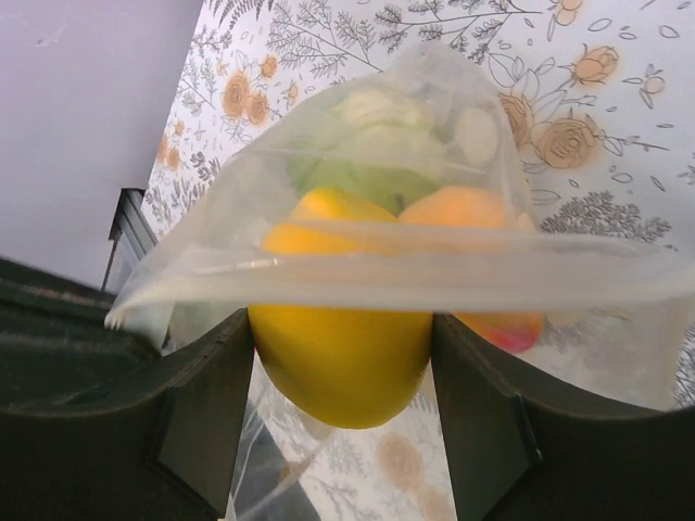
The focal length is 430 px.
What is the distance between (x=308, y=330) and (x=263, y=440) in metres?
0.345

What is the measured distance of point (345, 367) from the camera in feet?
0.392

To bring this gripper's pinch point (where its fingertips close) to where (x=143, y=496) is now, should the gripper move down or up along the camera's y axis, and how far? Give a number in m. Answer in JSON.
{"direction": "down", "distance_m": 0.019}

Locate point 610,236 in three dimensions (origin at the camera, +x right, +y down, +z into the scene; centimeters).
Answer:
(13.4, -1.5, 21.5)

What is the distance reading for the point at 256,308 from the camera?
0.127 meters

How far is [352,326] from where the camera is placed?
0.118 m

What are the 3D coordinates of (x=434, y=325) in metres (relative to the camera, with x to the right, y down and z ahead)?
(0.029, 0.020, 0.141)

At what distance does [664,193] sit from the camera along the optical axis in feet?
0.655

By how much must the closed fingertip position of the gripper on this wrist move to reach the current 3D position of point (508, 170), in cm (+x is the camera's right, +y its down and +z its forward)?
(8.9, -7.0, 8.1)

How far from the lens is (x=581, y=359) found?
226 mm

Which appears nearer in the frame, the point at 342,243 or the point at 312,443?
the point at 342,243

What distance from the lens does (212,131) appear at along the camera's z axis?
457 mm

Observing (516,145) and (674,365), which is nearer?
(674,365)

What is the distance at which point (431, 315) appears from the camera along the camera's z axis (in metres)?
0.132

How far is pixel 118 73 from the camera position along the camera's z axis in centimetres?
49.4

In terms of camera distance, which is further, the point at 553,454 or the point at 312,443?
the point at 312,443

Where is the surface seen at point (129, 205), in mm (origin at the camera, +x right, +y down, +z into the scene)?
(-315, -86, 613)

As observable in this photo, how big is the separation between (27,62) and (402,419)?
0.511 metres

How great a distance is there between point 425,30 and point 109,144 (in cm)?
45.0

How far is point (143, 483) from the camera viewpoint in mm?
68

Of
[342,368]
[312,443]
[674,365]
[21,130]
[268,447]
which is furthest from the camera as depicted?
[21,130]

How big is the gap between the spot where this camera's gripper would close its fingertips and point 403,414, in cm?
18.4

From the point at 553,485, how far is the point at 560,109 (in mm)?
219

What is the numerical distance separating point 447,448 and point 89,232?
2.140 ft

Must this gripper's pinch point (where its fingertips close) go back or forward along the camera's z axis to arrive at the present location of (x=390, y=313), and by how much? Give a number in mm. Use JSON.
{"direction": "back", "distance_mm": 29}

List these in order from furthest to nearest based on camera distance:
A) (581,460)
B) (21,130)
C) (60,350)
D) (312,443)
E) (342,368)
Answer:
1. (21,130)
2. (312,443)
3. (342,368)
4. (60,350)
5. (581,460)

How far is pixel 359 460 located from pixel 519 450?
0.290 metres
